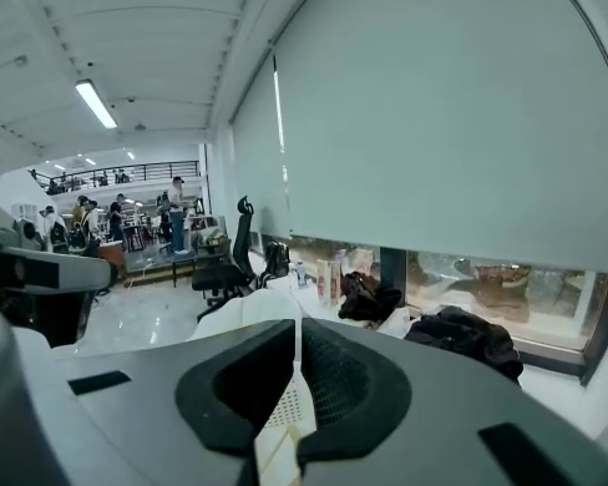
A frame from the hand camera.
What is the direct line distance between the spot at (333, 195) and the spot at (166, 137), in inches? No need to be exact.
152 inches
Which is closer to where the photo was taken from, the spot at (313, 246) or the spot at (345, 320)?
the spot at (345, 320)
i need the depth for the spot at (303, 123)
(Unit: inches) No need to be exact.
44 inches
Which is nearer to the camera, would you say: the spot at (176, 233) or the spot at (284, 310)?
the spot at (284, 310)
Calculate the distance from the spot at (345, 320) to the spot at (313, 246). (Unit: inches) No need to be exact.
39 inches
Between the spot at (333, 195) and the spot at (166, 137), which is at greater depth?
the spot at (166, 137)
